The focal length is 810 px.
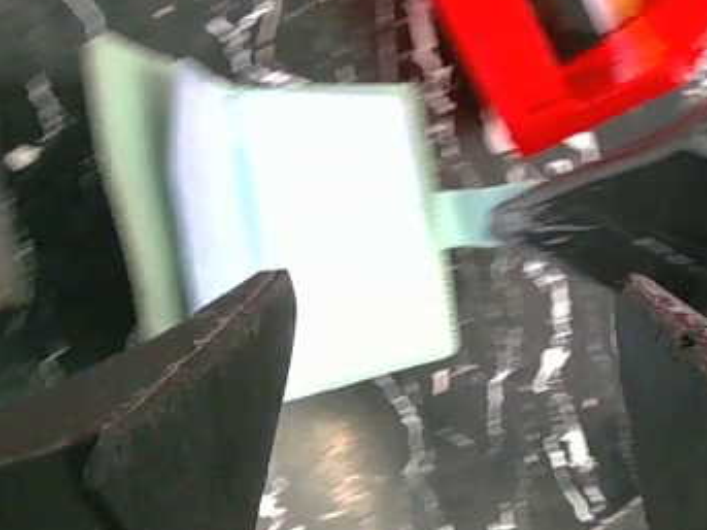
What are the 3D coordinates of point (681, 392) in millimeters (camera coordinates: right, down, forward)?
(43, 17, 104)

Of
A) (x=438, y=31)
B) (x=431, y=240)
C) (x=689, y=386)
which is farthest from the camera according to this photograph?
(x=438, y=31)

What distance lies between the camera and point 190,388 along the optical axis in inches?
3.92

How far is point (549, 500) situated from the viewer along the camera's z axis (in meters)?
0.336

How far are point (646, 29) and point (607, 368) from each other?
155mm

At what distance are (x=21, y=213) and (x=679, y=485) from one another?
19.0cm

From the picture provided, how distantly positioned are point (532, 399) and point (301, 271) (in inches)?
5.07

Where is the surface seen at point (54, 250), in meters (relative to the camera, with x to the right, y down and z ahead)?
(-0.083, -0.005, 0.237)

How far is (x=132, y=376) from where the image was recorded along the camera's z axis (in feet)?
0.325

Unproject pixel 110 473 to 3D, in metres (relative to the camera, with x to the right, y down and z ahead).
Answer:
(-0.022, 0.019, 0.080)

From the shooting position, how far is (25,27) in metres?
0.235

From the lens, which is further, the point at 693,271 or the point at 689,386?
the point at 693,271

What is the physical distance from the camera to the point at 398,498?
29.5 cm

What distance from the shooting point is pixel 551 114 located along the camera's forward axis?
293mm

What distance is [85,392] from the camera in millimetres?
95

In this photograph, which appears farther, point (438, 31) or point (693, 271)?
point (438, 31)

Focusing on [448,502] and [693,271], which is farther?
[448,502]

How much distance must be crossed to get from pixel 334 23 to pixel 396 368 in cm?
12.6

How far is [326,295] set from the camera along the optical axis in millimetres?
265

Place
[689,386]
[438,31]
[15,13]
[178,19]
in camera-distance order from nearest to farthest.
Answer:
[689,386] → [15,13] → [178,19] → [438,31]

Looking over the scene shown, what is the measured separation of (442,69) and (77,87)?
0.466ft

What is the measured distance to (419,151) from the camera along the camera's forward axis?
293mm

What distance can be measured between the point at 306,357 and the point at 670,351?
0.534 ft
